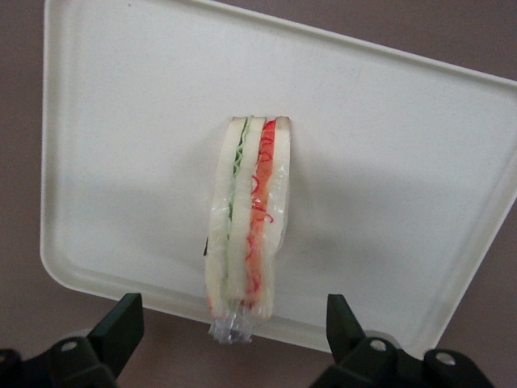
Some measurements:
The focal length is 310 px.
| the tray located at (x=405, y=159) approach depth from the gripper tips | 0.099m |
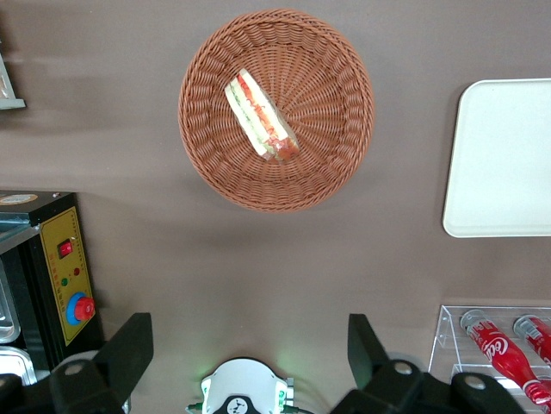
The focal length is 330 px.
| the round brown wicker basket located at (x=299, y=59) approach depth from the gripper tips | 0.386m |
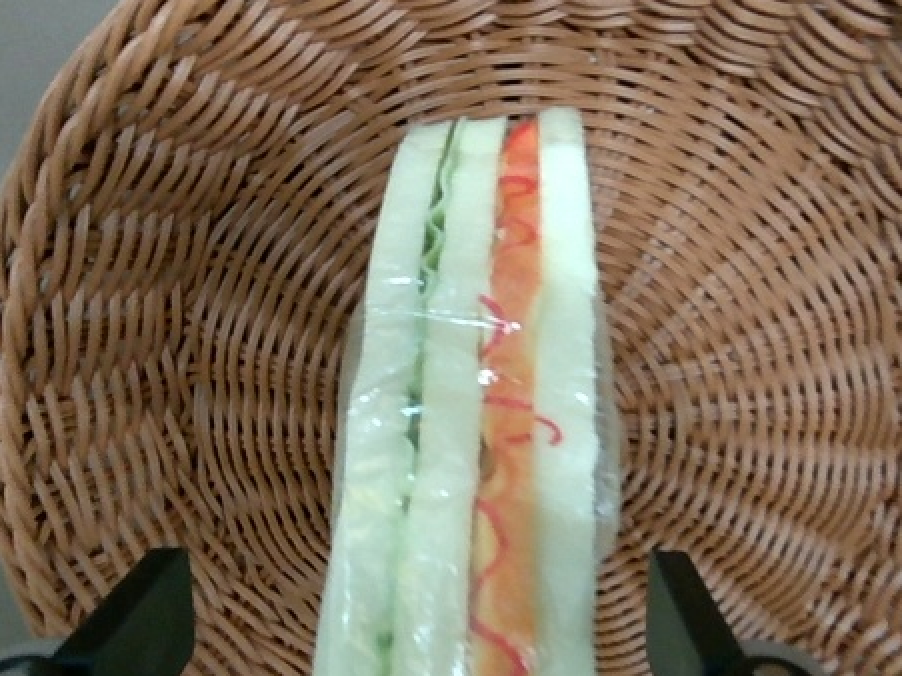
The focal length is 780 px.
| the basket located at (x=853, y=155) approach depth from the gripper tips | 0.059m |
